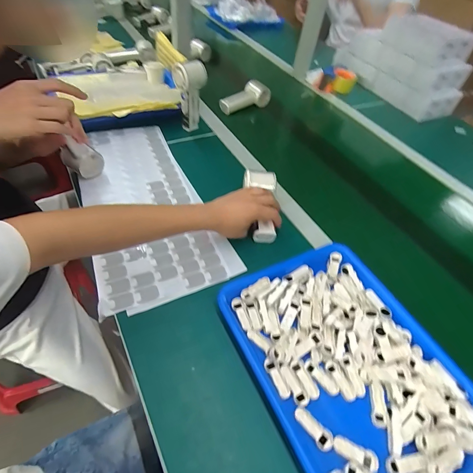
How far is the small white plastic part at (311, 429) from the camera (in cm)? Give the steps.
Opposite edges: (298, 407), (332, 449)
Physical size: about 6.4 cm
Apparent size = sqrt((332 - 298)^2 + (449 - 407)^2) = 54 px
Focal length: about 300 px
Depth = focal length * physical size / apparent size = 300 * 6.4 / 54 = 35.6 cm
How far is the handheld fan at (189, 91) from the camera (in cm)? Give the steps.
Opposite edges: (184, 62), (198, 128)
Physical size: about 15.8 cm
Apparent size = sqrt((198 - 184)^2 + (128 - 62)^2) = 67 px
Depth = focal length * physical size / apparent size = 300 * 15.8 / 67 = 70.7 cm
